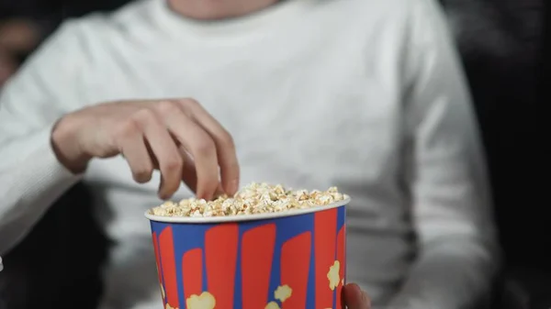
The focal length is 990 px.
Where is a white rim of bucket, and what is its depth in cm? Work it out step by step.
Location: (245, 215)
Endpoints: (146, 217), (348, 203)
Apparent size = √((348 - 146)² + (217 - 203)²) = 202 px
Actual size ≈ 17.3 cm
Depth = focal length · actual size / apparent size = 990 · 17.3 / 202 = 84.8 cm
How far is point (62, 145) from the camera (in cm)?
106.3
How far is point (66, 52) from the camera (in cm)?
122.6
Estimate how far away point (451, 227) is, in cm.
114.2
